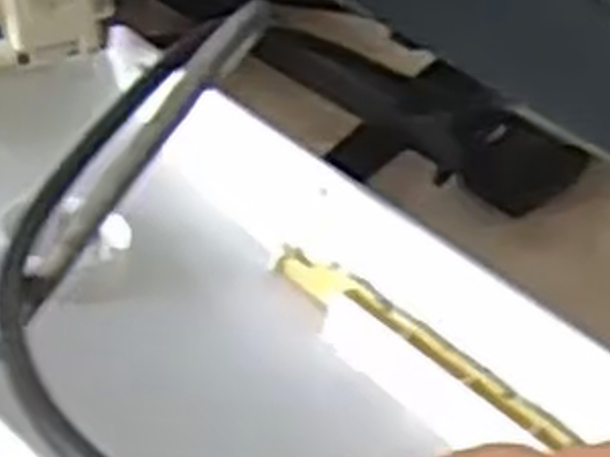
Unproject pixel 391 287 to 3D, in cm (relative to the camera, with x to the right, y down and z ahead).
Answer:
(1.9, 1.3, 30.8)

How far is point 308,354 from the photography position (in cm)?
29.9

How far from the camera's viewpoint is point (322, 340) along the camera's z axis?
0.997 ft

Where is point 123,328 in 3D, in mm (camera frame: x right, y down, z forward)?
(-38, 21, 285)

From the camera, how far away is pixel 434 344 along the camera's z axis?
298mm

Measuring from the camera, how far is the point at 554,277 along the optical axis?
1.232 feet

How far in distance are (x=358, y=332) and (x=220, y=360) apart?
0.107 ft

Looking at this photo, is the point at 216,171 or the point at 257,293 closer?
the point at 257,293

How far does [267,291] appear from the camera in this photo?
31.2 cm

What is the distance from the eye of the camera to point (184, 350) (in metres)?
0.29

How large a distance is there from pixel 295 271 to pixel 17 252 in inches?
3.98

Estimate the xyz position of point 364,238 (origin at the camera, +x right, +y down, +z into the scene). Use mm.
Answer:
(13, 2, 312)

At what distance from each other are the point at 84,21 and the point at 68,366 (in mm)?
96

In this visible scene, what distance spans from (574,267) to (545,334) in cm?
9.3

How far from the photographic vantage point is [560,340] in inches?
11.24

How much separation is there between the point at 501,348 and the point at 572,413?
0.02 metres

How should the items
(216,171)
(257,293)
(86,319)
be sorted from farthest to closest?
(216,171) > (257,293) > (86,319)

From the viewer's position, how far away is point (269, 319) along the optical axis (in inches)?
11.99

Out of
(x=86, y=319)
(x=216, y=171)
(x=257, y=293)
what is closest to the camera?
(x=86, y=319)

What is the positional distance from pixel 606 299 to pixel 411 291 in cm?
8.1

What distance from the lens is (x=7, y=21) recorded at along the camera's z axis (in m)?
0.32
